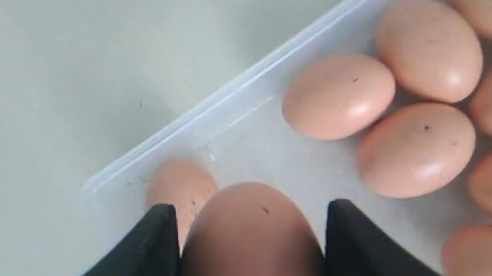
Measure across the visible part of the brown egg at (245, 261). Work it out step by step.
Real span ≈ 3.6 cm
Edge pixels: (182, 261), (323, 261)
Apparent span = 323 - 182 = 141 px
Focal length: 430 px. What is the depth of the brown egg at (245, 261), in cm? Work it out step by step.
Distance from the camera = focal length * real span / apparent span = 430 * 3.6 / 141 = 11.0 cm
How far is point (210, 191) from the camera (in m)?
0.224
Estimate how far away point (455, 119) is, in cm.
19.8
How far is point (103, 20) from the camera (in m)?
0.277
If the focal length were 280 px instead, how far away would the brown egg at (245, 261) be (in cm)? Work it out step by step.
Distance from the camera = focal length * real span / apparent span = 280 * 3.6 / 141 = 7.1 cm
